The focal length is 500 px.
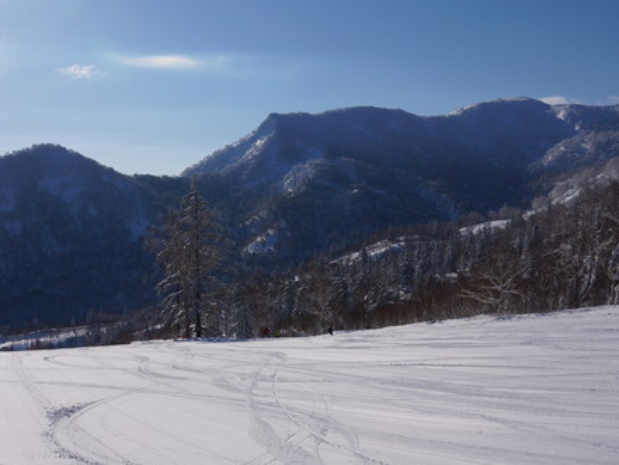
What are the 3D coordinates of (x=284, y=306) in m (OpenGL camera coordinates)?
(-3.99, -11.15, -74.60)

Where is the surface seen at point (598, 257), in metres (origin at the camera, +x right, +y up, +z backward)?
(20.53, -1.84, -38.43)

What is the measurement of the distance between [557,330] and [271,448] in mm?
12346

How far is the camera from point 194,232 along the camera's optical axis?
2929cm

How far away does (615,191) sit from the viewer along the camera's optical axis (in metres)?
51.0

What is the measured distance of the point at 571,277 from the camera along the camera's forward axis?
43.9m

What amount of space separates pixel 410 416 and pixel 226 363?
22.4 feet

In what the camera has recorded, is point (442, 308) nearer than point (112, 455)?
No

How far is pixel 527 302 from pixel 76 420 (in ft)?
142

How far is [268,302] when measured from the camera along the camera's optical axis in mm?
75529

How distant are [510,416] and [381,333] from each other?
12.3 meters

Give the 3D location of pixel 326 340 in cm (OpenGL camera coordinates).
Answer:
(54, -391, -1823)

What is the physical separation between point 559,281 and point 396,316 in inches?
914

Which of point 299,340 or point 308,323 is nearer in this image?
point 299,340

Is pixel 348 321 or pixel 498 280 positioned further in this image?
pixel 348 321

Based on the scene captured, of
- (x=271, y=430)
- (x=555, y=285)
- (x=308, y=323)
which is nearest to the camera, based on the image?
(x=271, y=430)

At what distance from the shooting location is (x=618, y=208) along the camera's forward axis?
3745 centimetres

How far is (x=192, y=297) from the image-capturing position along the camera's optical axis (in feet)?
95.7

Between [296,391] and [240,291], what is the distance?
46.1 metres

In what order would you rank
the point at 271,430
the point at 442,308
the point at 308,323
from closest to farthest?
the point at 271,430 → the point at 442,308 → the point at 308,323

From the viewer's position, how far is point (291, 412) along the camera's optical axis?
25.1 feet

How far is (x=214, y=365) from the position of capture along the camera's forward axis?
497 inches

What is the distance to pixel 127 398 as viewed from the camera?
28.9 feet
